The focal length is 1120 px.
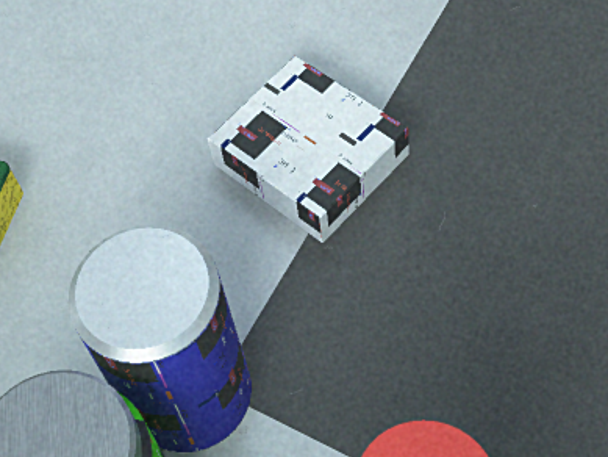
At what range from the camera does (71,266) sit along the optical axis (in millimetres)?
620

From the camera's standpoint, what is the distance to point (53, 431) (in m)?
0.44

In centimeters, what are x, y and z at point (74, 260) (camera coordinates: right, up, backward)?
(-13.0, -1.8, -62.2)

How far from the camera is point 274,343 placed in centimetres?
58.6

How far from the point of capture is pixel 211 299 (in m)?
0.47

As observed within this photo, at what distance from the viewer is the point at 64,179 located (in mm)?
651

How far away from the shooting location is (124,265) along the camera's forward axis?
47.6 cm

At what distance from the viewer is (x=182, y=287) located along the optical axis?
469mm

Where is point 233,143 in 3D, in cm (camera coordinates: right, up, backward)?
(-3.9, 4.7, -61.9)

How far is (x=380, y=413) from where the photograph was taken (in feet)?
1.85
